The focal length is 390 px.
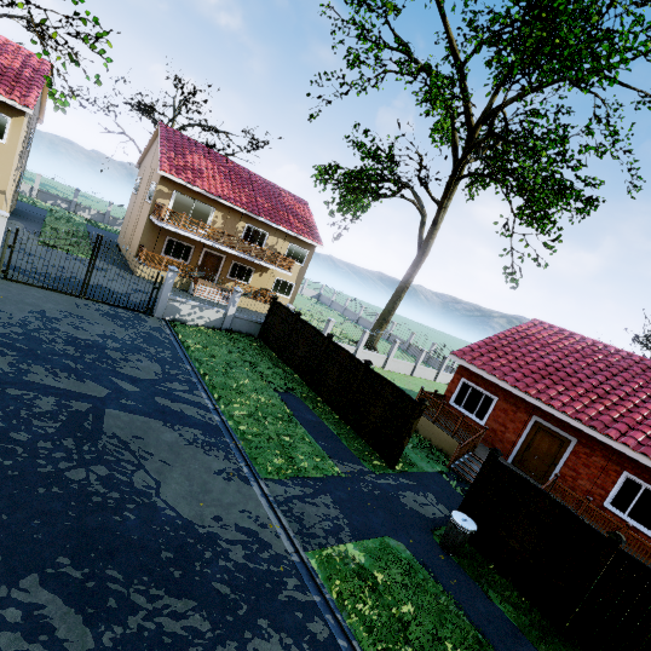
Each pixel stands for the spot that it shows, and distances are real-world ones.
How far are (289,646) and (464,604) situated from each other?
427 centimetres

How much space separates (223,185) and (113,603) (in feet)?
90.3

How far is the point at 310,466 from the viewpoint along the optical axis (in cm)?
1080

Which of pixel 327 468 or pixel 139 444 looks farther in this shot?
pixel 327 468

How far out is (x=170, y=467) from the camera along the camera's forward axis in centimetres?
849

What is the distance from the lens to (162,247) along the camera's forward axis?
27.1 meters

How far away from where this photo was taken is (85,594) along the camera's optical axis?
5.20 m

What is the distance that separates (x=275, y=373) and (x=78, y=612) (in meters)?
12.6

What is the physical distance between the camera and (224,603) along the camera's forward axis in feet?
19.5

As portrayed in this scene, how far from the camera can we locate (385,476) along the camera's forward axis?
39.6ft

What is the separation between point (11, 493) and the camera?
6.27m

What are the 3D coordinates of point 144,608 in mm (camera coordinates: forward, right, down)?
(5355, -2592, 4048)

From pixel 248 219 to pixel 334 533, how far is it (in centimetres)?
2530

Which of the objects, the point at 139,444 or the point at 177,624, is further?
the point at 139,444

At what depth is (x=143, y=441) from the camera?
9.00m

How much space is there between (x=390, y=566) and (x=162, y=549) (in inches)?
186

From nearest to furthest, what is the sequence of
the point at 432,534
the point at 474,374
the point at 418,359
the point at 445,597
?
the point at 445,597 < the point at 432,534 < the point at 474,374 < the point at 418,359

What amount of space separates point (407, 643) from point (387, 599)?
80 cm

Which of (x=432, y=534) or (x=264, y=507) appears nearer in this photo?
(x=264, y=507)

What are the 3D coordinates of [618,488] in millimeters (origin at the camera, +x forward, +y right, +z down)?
(13002, 9980, 5543)

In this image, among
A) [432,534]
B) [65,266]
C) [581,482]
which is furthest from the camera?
[65,266]

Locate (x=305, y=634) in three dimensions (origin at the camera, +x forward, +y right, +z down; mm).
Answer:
(5983, -320, 4950)

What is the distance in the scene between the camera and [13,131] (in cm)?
2130
